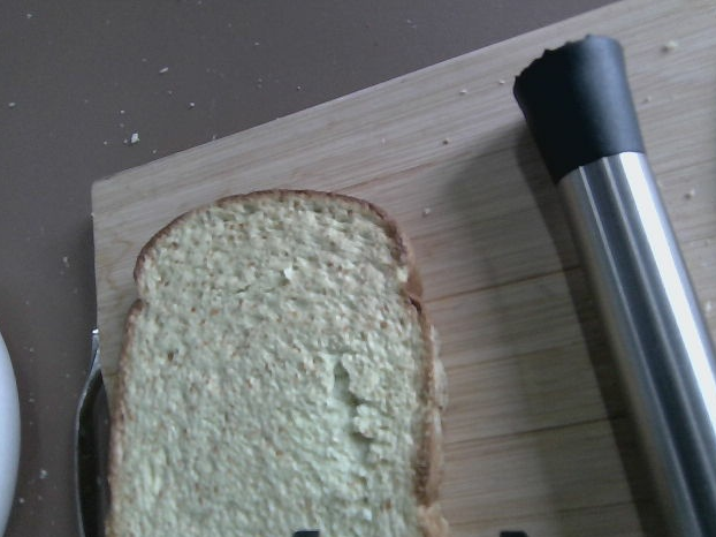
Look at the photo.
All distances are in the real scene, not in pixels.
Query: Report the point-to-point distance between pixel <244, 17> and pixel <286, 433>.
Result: 19 centimetres
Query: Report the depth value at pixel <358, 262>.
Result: 16 centimetres
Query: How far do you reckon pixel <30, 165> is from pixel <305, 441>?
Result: 22 centimetres
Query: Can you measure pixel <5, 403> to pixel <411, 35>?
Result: 22 centimetres
